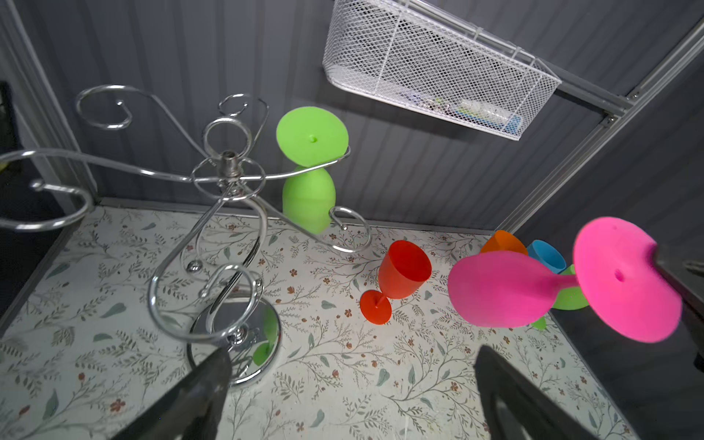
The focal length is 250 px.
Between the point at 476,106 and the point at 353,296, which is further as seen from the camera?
the point at 353,296

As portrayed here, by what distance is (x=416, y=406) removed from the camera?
0.440 m

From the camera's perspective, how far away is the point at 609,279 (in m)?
0.162

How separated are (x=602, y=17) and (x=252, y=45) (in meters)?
0.658

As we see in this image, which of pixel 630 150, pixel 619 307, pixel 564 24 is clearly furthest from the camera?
pixel 630 150

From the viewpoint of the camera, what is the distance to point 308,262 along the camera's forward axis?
1.862ft

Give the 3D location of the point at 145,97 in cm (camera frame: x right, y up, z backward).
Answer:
(-35.9, 20.0, -42.8)

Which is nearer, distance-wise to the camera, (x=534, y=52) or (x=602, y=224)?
(x=602, y=224)

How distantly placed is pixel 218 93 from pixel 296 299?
390 millimetres

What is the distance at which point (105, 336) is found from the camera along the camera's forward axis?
0.369m

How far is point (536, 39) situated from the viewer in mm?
482

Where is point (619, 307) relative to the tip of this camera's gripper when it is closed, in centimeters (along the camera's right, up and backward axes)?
(17.1, -0.1, -6.3)

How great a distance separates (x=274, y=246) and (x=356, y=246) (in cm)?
20.5

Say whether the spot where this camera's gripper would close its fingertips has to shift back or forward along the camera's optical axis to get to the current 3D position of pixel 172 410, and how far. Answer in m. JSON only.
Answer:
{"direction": "back", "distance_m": 0.029}

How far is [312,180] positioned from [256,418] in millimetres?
335

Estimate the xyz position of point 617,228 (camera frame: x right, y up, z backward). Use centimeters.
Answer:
(18.6, -0.6, -17.3)

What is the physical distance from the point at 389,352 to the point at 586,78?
71.6cm

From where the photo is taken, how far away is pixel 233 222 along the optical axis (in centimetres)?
57.5

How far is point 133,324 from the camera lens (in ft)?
1.279

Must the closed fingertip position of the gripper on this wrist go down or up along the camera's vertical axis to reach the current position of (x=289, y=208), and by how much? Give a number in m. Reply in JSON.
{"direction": "up", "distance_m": 0.067}

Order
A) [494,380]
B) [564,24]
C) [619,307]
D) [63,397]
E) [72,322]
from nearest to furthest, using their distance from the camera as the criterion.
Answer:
1. [494,380]
2. [619,307]
3. [63,397]
4. [72,322]
5. [564,24]

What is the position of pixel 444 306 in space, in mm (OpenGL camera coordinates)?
(228, -198, -607)

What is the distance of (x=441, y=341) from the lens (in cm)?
54.0

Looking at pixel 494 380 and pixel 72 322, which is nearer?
pixel 494 380

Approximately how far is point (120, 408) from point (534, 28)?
87.9 centimetres

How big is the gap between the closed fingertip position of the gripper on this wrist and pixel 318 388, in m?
0.385

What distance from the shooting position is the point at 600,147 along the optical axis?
0.676m
